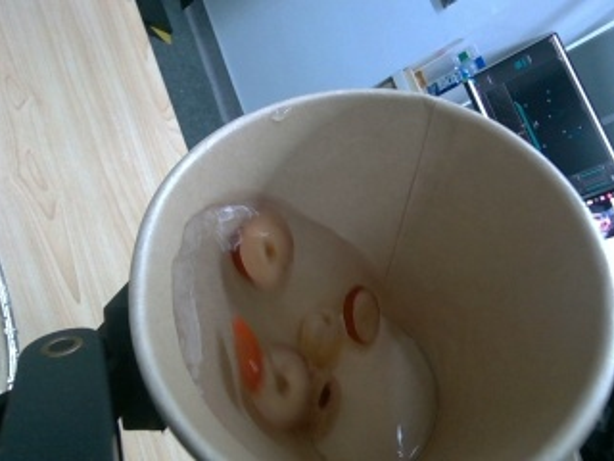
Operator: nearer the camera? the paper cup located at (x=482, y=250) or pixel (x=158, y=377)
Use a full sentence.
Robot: Of the paper cup located at (x=482, y=250) and pixel (x=158, y=377), the shallower in depth is pixel (x=158, y=377).
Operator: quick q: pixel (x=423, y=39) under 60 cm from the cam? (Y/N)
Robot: N
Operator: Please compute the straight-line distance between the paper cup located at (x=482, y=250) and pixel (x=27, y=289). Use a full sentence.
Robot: In the real scene, the paper cup located at (x=482, y=250) and pixel (x=27, y=289) are separated by 32.3 cm, point to point.
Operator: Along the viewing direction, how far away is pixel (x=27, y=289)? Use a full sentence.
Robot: By my estimate, pixel (x=27, y=289) is 30.5 cm from the camera.
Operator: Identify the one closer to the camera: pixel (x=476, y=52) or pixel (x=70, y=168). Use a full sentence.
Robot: Comparing how far pixel (x=476, y=52) and pixel (x=70, y=168) are from the camera, the nearer is pixel (x=70, y=168).
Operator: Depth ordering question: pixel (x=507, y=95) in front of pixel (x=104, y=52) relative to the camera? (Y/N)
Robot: N
